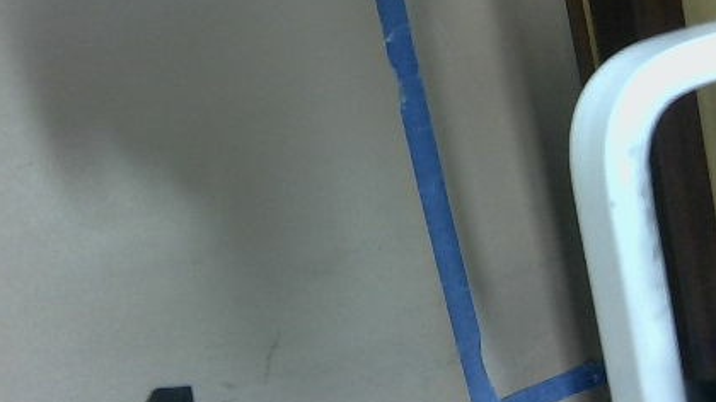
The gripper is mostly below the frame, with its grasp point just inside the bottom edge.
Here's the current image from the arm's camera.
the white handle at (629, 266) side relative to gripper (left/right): right
